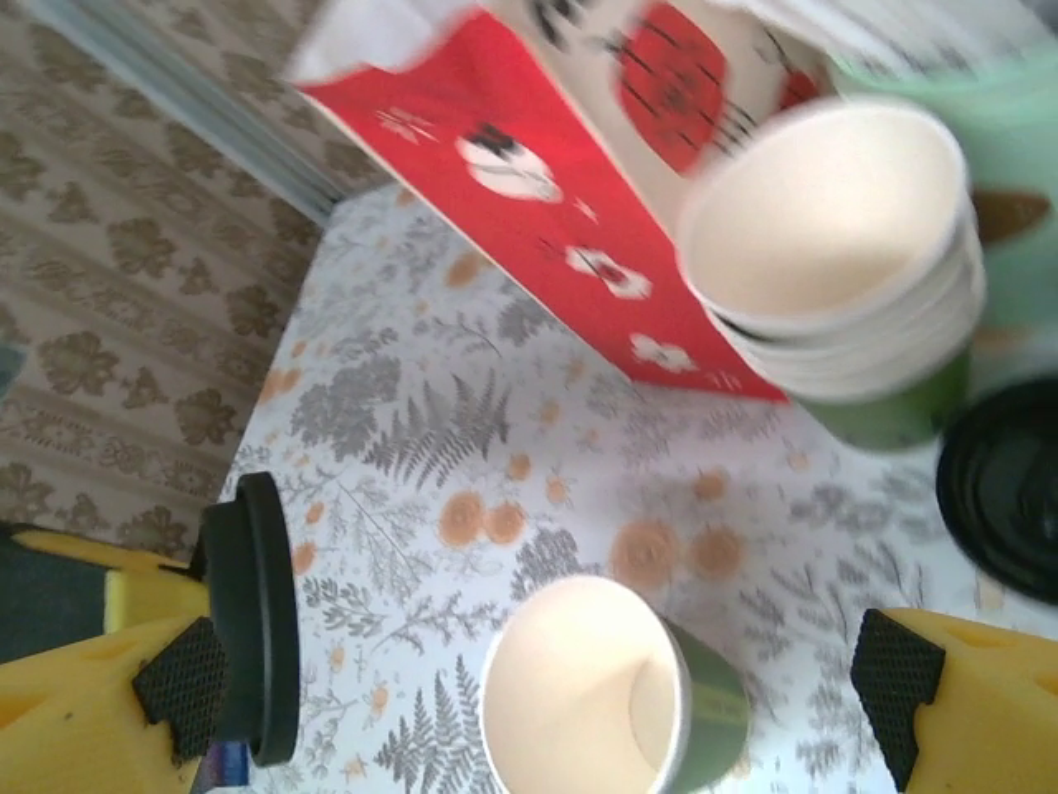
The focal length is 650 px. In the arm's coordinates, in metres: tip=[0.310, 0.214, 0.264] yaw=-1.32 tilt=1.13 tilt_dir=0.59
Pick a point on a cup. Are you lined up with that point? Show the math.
Cup: at (604, 698)
Spot straight below the gripper: (895, 750)
Offset right in the image ≈ -0.118 m
Offset up in the image ≈ 0.028 m
Image right, in the arm's axes = (cos(yaw), sin(yaw)) = (cos(-1.32), sin(-1.32)) = (0.248, -0.969)
Image up, in the arm's axes = (-sin(yaw), cos(yaw)) = (0.969, 0.248)
Move = offset right * image right + offset up * image up = -0.118 * (0.248, -0.969) + 0.028 * (0.969, 0.248) = (-0.002, 0.121) m
New position = tip + move = (0.310, 0.214) + (-0.002, 0.121) = (0.308, 0.335) m
Length of the move = sqrt((-0.002)^2 + 0.121^2) = 0.121 m
Lined up (within 0.02 m)? 0.121 >= 0.02, so no
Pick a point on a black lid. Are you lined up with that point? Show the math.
Black lid: at (997, 470)
Spot straight below the gripper: (895, 750)
Offset right in the image ≈ 0.072 m
Offset up in the image ≈ 0.094 m
Image right, in the arm's axes = (cos(yaw), sin(yaw)) = (cos(-1.32), sin(-1.32)) = (0.248, -0.969)
Image up, in the arm's axes = (-sin(yaw), cos(yaw)) = (0.969, 0.248)
Move = offset right * image right + offset up * image up = 0.072 * (0.248, -0.969) + 0.094 * (0.969, 0.248) = (0.109, -0.046) m
New position = tip + move = (0.310, 0.214) + (0.109, -0.046) = (0.419, 0.168) m
Length of the move = sqrt(0.109^2 + (-0.046)^2) = 0.118 m
Lined up (within 0.02 m)? 0.118 >= 0.02, so no
